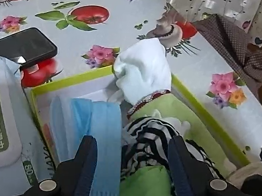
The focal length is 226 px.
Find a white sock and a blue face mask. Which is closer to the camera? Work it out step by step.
White sock: at (145, 67), depth ≈ 22.6 cm
Blue face mask: at (95, 129), depth ≈ 15.6 cm
Depths: 15.6 < 22.6
Closer: blue face mask
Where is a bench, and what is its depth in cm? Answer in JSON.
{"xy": [73, 1], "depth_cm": 41.6}
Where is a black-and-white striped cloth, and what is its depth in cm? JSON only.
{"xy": [150, 143], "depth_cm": 18.4}
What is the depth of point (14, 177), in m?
0.122
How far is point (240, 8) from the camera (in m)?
0.670
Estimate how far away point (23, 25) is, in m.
0.337
